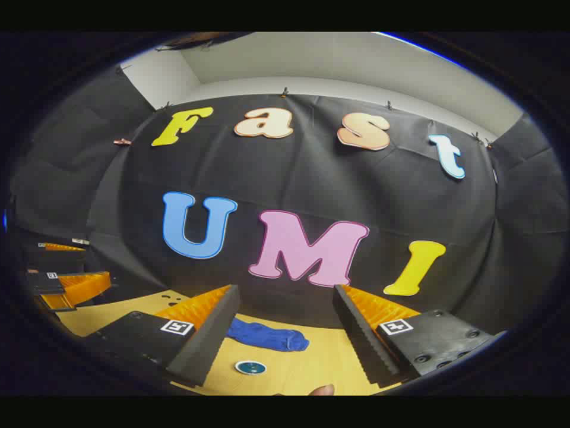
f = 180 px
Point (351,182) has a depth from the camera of 57.9 cm.
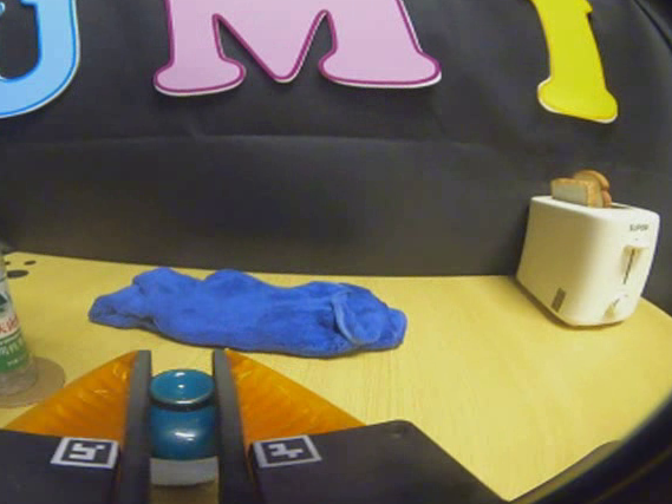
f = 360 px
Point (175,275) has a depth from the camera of 42.0 cm.
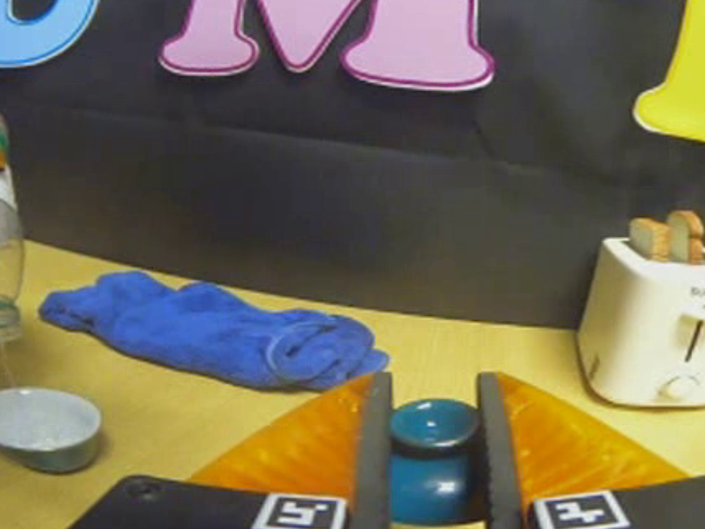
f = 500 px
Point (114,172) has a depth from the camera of 57.8 cm.
